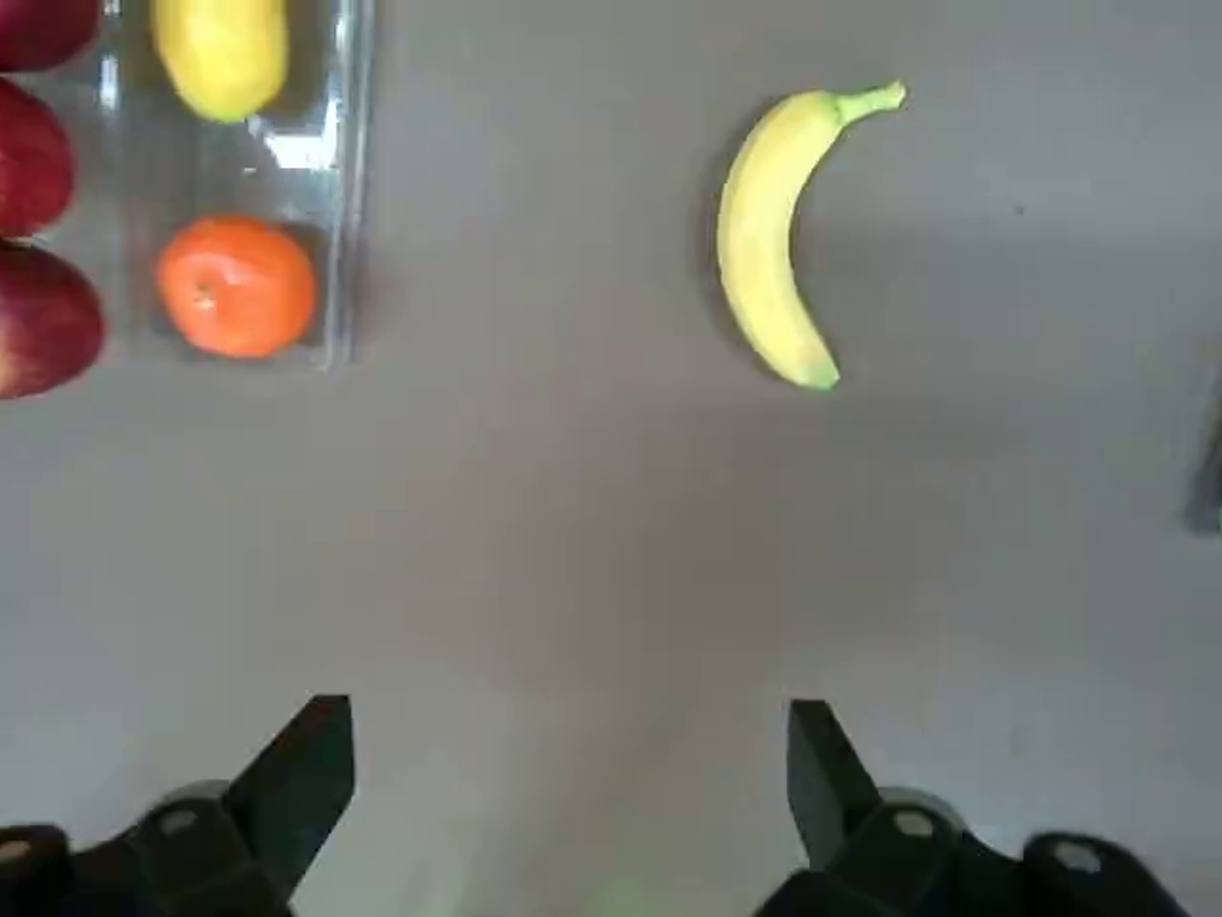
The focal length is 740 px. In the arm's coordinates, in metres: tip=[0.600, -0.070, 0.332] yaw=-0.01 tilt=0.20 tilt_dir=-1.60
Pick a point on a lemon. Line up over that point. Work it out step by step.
Lemon: at (216, 48)
Going straight down, the gripper lands at: (612, 379)
Error right in the image: about -0.182 m
Error up in the image: about 0.175 m
Image right, in the arm's axes = (cos(yaw), sin(yaw)) = (cos(-0.01), sin(-0.01)) = (1.000, -0.010)
Image up, in the arm's axes = (-sin(yaw), cos(yaw)) = (0.010, 1.000)
Move = error right * image right + error up * image up = -0.182 * (1.000, -0.010) + 0.175 * (0.010, 1.000) = (-0.180, 0.177) m
Target = tip + move = (0.600, -0.070) + (-0.180, 0.177) = (0.420, 0.107) m
Distance to move = sqrt((-0.180)^2 + 0.177^2) = 0.252 m
Lined up already (within 0.02 m)? 0.252 >= 0.02, so no
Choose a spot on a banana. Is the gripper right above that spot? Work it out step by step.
Banana: at (778, 232)
Going straight down, the gripper lands at: (612, 379)
Error right in the image: about 0.094 m
Error up in the image: about 0.091 m
Image right, in the arm's axes = (cos(yaw), sin(yaw)) = (cos(-0.01), sin(-0.01)) = (1.000, -0.010)
Image up, in the arm's axes = (-sin(yaw), cos(yaw)) = (0.010, 1.000)
Move = error right * image right + error up * image up = 0.094 * (1.000, -0.010) + 0.091 * (0.010, 1.000) = (0.095, 0.090) m
Target = tip + move = (0.600, -0.070) + (0.095, 0.090) = (0.695, 0.020) m
Distance to move = sqrt(0.095^2 + 0.090^2) = 0.131 m
Lined up (within 0.02 m)? 0.131 >= 0.02, so no
